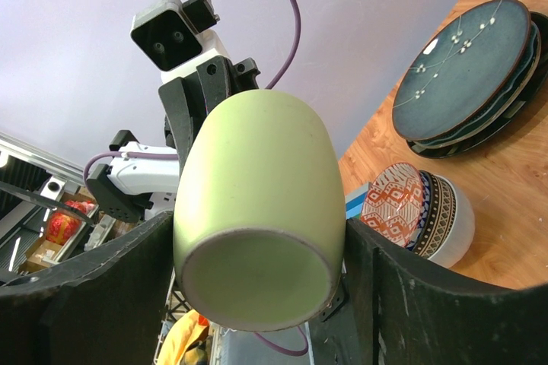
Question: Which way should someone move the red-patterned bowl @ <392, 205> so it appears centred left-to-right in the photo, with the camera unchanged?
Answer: left

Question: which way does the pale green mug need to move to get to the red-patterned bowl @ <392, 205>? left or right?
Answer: right

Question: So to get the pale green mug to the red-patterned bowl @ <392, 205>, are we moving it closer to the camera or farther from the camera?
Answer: farther

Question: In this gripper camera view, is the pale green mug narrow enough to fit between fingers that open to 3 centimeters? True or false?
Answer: False

